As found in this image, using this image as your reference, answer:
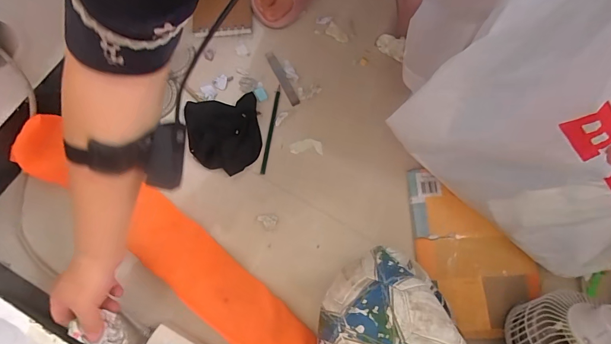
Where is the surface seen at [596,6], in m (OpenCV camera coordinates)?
(0.222, -0.126, 0.265)

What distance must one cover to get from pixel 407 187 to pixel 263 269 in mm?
267

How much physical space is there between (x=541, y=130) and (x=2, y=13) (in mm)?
666

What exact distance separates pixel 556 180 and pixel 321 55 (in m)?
0.418

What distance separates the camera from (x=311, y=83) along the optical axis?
624 millimetres

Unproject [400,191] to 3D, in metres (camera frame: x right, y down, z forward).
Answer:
(0.156, 0.033, 0.571)

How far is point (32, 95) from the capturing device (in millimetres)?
506

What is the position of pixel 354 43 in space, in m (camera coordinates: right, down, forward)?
(0.091, -0.239, 0.644)

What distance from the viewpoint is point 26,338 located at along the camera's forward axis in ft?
1.307

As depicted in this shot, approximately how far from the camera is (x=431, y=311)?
35.1 cm

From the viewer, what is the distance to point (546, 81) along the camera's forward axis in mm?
327

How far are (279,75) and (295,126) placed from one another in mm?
103

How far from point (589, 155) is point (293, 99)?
422mm

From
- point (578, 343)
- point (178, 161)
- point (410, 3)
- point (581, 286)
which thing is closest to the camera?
point (178, 161)

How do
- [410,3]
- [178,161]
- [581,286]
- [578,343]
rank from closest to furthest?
[178,161] → [578,343] → [581,286] → [410,3]

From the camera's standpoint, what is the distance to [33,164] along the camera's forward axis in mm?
540

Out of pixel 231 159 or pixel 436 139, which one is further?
pixel 231 159

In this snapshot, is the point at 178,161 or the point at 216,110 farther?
the point at 216,110

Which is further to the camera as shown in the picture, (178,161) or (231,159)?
(231,159)

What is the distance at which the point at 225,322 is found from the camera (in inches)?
18.10

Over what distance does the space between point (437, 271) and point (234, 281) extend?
305 mm

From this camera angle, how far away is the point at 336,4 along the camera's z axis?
0.678 meters

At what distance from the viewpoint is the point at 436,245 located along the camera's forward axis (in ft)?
1.778
